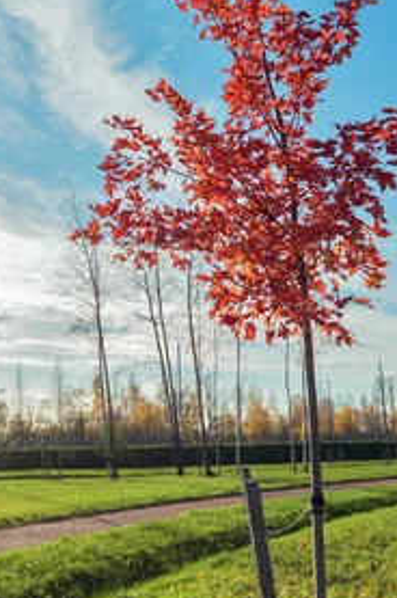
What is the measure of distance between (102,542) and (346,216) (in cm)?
1058

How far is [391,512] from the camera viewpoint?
18014 mm

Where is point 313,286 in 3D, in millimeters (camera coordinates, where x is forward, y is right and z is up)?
(4320, 725, 92)

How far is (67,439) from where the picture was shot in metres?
68.6

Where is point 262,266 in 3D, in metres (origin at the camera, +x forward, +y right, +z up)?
(4.06, 0.38, 0.20)

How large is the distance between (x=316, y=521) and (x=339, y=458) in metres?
47.4

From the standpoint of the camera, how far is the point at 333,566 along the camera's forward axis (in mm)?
10778

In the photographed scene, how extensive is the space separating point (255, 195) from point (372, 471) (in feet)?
106

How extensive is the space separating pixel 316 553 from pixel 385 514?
14.4 m

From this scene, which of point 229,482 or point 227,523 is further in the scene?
point 229,482

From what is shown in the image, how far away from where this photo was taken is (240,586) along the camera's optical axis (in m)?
9.55

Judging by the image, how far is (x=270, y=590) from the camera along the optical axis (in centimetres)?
386

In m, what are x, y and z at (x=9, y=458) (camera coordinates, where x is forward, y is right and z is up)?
(42.22, -12.12, -10.12)

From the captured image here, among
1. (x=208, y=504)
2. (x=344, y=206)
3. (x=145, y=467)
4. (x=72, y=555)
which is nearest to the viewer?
(x=344, y=206)

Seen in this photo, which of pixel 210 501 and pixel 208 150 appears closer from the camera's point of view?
pixel 208 150

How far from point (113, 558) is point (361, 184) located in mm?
9740

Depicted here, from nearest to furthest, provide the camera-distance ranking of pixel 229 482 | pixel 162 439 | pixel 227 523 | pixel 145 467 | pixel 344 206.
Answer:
pixel 344 206, pixel 227 523, pixel 229 482, pixel 145 467, pixel 162 439

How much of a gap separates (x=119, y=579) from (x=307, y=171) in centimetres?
902

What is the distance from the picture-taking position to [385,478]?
99.6ft

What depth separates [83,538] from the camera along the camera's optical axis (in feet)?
43.7

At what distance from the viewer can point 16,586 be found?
9600mm

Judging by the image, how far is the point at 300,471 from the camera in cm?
3554

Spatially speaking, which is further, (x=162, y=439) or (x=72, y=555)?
(x=162, y=439)
